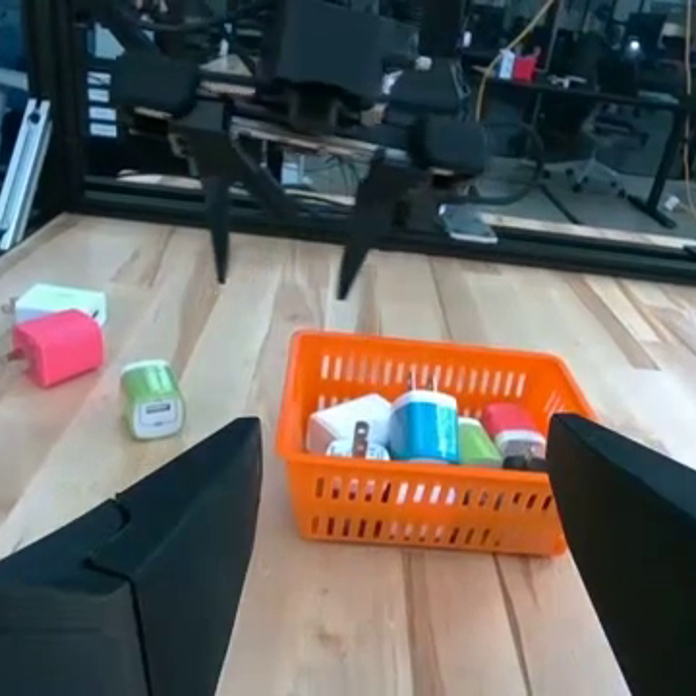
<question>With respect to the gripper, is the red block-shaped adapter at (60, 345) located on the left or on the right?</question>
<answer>Left.</answer>
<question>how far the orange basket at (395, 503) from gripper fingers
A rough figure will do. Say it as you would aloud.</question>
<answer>Seven inches.</answer>
